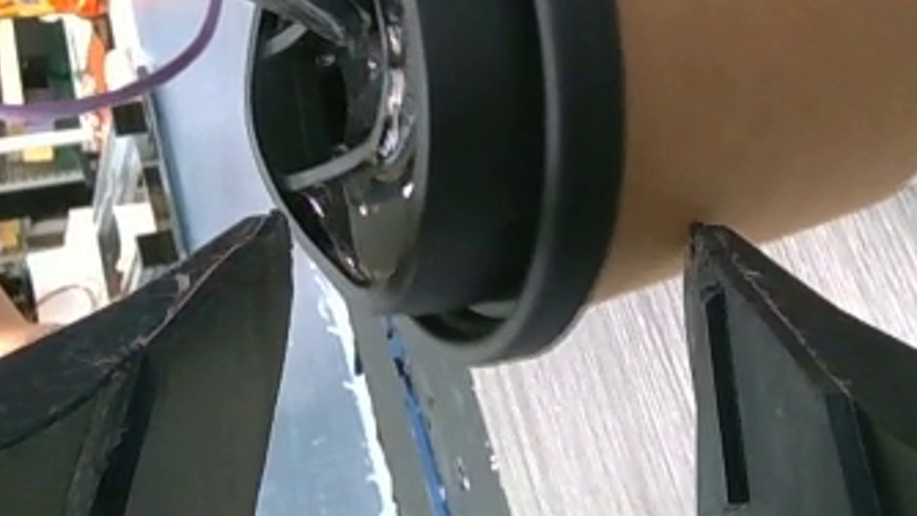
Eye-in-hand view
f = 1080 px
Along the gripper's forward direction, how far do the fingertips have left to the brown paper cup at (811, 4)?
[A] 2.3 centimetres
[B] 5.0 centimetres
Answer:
A
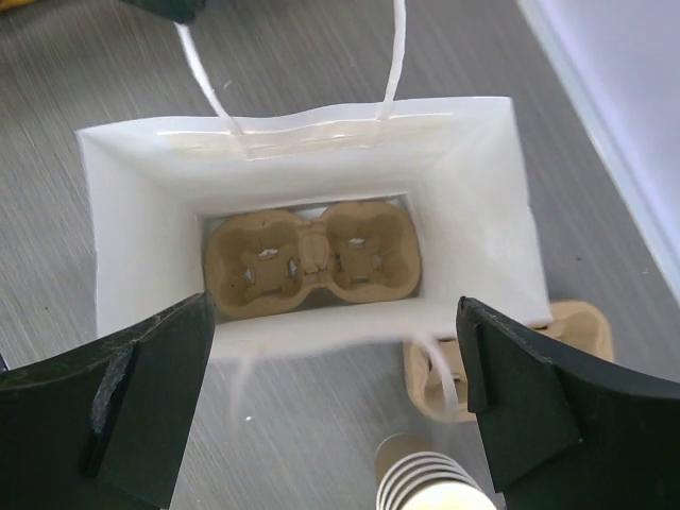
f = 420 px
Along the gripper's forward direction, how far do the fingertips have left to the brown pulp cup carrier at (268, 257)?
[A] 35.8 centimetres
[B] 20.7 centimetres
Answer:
B
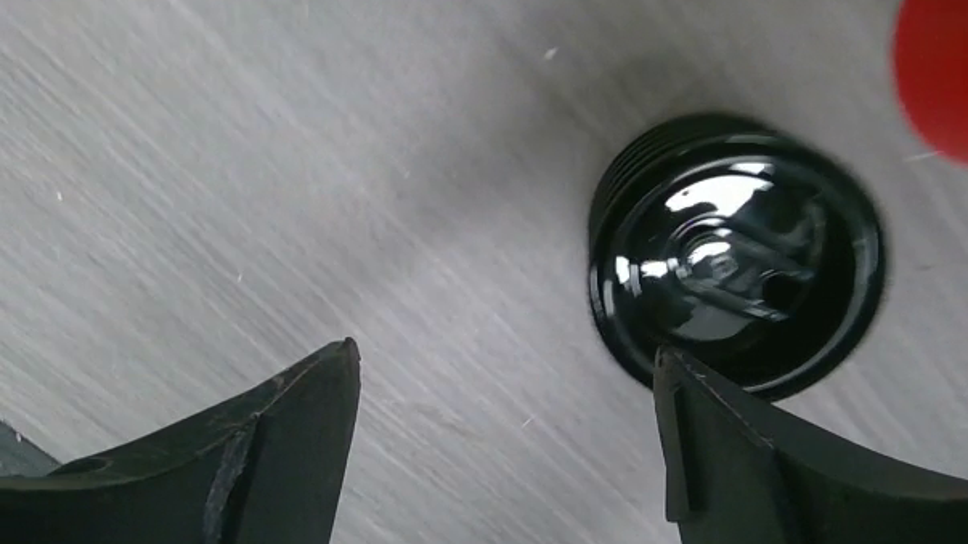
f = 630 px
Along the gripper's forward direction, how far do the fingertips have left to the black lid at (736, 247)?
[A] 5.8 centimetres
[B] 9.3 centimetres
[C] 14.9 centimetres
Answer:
A
